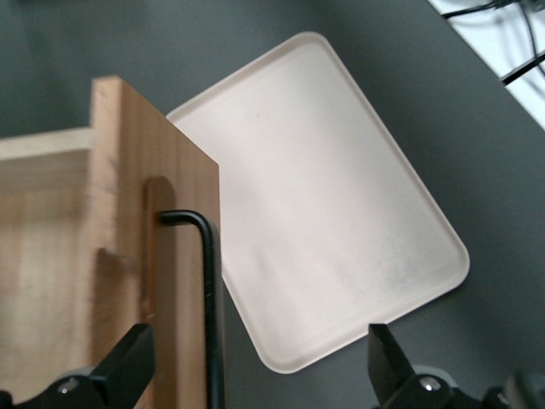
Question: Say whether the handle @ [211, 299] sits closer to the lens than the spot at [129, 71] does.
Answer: Yes

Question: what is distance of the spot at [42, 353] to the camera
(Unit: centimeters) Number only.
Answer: 24.9

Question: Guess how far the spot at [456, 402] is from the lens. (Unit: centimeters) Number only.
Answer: 9.1

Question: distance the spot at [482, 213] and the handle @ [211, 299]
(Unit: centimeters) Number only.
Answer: 37.0

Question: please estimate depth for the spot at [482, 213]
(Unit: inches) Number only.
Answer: 16.4

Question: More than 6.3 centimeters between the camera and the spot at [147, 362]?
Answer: Yes

